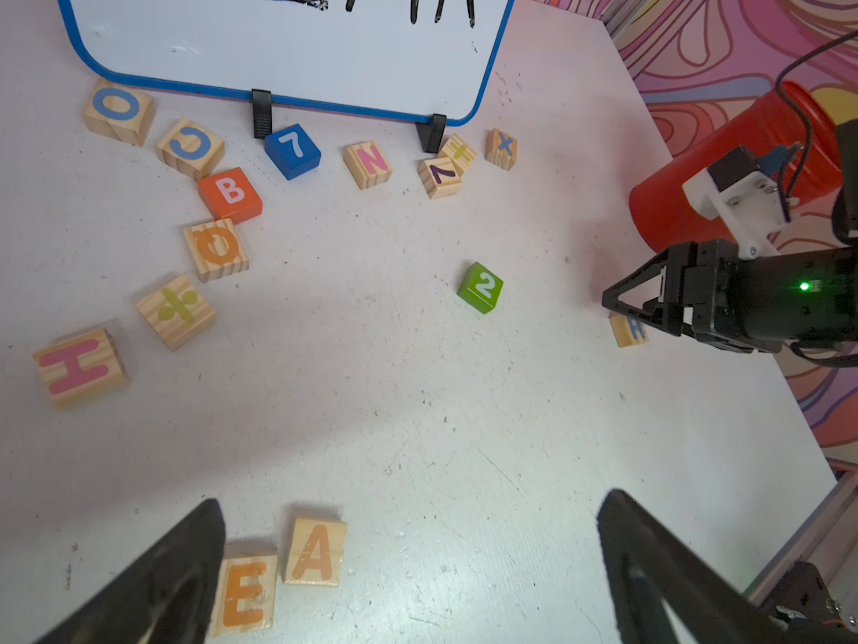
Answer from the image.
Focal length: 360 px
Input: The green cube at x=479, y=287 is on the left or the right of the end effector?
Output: right
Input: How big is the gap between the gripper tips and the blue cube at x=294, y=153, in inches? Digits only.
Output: 9.7
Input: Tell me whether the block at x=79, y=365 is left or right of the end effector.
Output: left
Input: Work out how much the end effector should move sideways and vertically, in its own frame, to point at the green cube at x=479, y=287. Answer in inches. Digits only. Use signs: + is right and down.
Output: [2.7, 1.0]
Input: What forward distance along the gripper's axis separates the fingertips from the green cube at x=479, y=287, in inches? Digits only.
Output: 8.3
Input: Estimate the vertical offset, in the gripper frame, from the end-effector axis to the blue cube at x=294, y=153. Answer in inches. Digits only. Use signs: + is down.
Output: -2.7
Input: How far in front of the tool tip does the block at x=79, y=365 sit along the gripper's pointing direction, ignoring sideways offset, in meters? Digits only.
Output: 0.087
